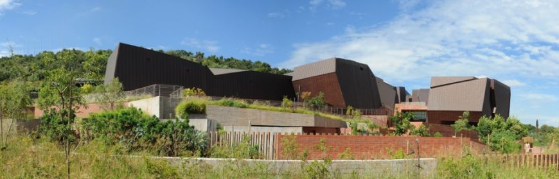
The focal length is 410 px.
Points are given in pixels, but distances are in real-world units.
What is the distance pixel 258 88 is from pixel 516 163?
120ft

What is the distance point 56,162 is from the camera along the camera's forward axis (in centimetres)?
548

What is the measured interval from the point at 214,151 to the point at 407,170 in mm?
4985

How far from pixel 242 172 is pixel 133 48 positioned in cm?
3131

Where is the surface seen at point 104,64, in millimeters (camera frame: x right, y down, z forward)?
(-2859, -408, 6657)

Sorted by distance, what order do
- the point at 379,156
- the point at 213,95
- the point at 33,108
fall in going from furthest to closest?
1. the point at 213,95
2. the point at 33,108
3. the point at 379,156

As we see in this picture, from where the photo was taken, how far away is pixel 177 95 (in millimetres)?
30009

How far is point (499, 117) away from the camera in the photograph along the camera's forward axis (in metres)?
37.1

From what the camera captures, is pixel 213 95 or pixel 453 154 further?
pixel 213 95

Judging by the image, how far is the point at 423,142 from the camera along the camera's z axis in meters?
15.8

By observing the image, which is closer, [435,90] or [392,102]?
[435,90]

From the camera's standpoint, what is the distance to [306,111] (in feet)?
103

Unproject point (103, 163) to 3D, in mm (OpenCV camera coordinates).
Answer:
(-2758, 1161, 6373)

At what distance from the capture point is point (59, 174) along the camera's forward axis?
5.18m

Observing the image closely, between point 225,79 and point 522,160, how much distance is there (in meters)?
33.5

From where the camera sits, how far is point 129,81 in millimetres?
34100

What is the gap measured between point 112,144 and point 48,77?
440 centimetres

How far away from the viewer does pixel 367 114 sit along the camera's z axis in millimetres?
46878

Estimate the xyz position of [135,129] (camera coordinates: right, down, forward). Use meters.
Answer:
(-3.72, 1.05, 10.50)

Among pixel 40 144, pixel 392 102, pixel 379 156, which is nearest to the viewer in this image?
pixel 40 144

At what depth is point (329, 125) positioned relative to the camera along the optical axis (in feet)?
103

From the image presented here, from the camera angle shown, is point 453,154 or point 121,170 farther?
point 453,154

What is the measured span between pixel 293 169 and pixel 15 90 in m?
9.36
